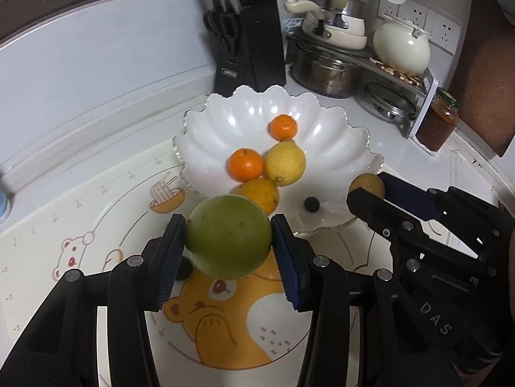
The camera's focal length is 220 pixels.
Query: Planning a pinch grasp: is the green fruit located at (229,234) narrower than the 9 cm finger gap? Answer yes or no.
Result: Yes
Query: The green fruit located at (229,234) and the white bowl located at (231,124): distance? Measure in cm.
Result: About 29.0 cm
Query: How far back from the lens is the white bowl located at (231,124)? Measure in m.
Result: About 0.371 m
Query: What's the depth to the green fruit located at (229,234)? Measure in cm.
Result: About 9.8 cm
